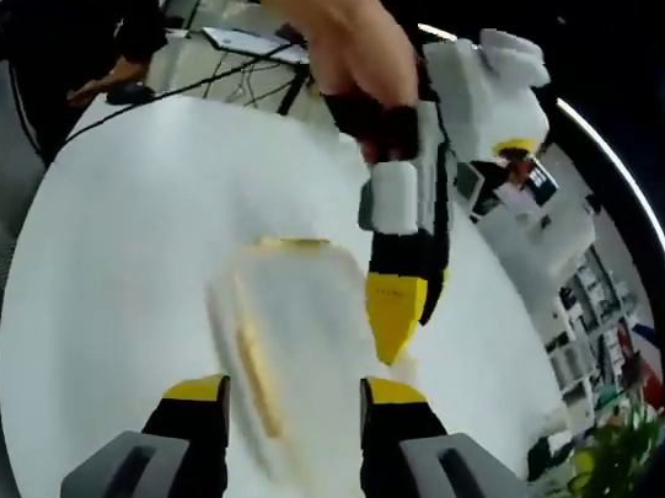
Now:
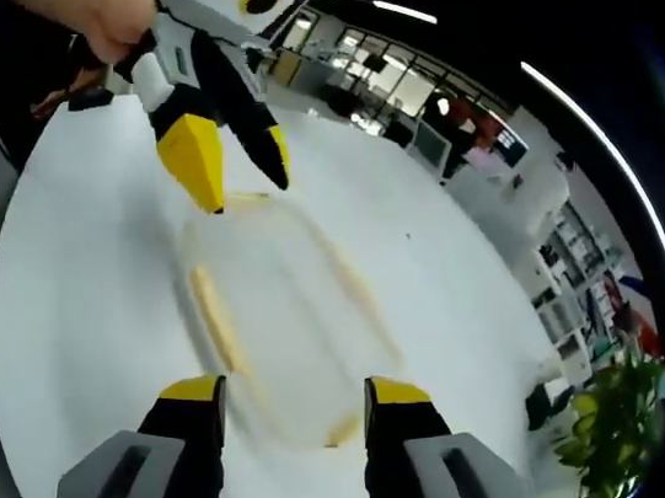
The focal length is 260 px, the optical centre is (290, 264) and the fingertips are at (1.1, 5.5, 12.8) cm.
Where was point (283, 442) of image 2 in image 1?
[310, 497]
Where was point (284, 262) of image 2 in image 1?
[329, 311]
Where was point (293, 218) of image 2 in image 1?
[340, 263]
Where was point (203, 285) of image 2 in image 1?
[244, 329]
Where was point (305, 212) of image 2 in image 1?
[352, 258]
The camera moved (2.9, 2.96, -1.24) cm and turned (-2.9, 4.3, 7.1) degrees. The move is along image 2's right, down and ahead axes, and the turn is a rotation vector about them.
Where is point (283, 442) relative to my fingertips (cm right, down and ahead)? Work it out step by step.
Same point in image 1: (310, 497)
Lens distortion: too large to triangulate
Depth ≈ 15.9 cm
Right of the camera ≈ -0.5 cm
Down from the camera ≈ 13.1 cm
Offset = (right, down, depth) − fingertips = (-0.5, 13.1, 15.9) − (1.1, 5.5, 12.8) = (-1.6, 7.6, 3.1) cm
Between the fingers? no
